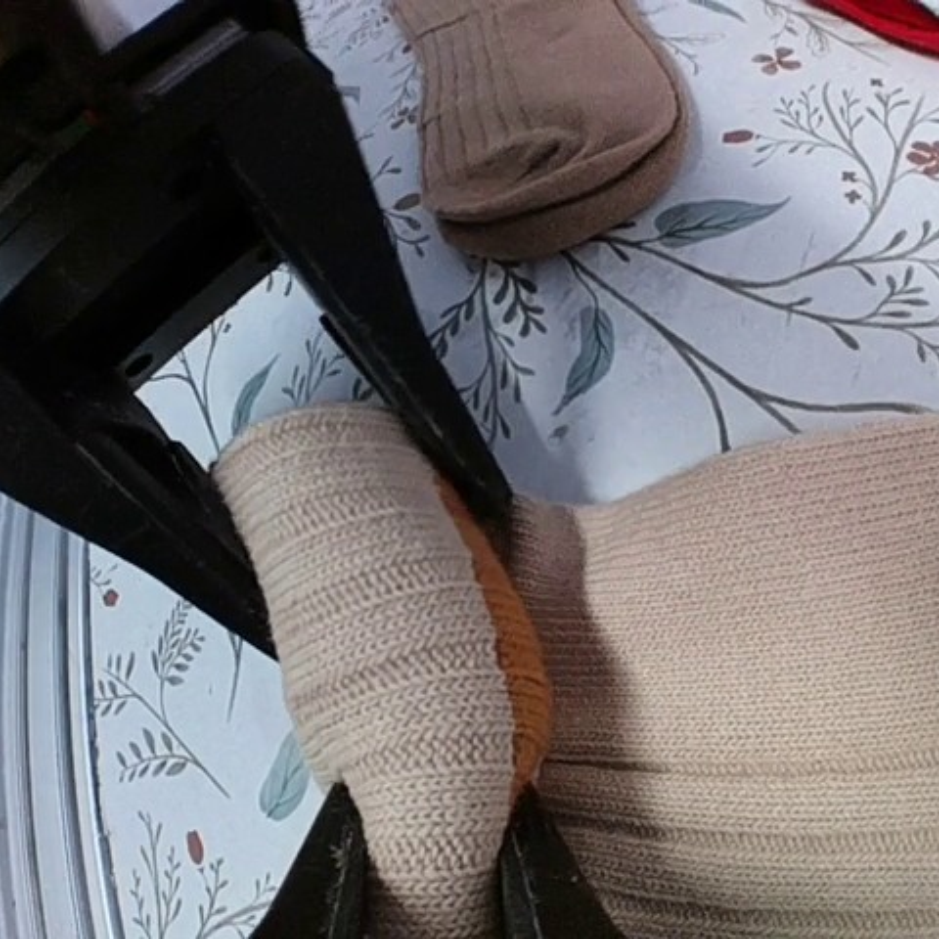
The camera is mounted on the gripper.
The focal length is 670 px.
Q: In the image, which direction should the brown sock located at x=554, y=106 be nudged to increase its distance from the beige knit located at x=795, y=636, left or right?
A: left
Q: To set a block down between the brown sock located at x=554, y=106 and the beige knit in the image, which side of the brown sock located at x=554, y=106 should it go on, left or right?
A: right
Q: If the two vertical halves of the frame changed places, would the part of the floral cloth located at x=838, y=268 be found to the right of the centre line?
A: no
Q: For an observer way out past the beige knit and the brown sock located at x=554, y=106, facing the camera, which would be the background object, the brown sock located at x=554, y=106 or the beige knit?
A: the beige knit
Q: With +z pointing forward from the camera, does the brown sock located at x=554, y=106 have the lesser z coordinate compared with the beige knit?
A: no
